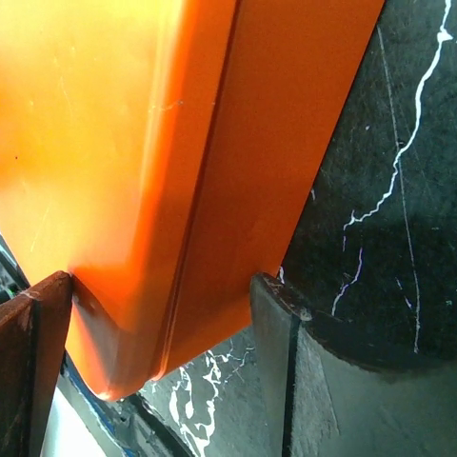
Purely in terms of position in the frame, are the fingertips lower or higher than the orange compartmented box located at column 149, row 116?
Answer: Lower.
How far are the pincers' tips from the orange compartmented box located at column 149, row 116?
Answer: 0.075 m.
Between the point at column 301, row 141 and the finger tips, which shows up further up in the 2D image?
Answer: The point at column 301, row 141.
